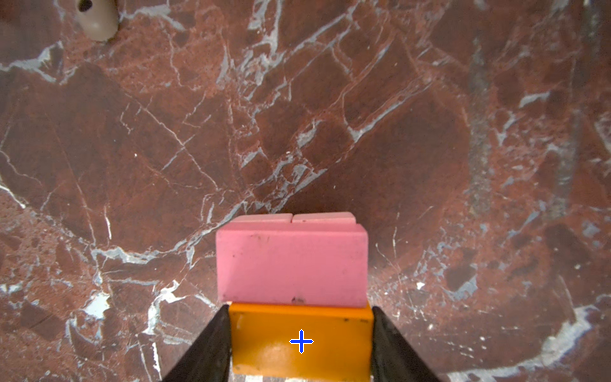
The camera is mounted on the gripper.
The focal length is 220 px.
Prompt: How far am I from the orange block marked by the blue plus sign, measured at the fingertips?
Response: 1.1 centimetres

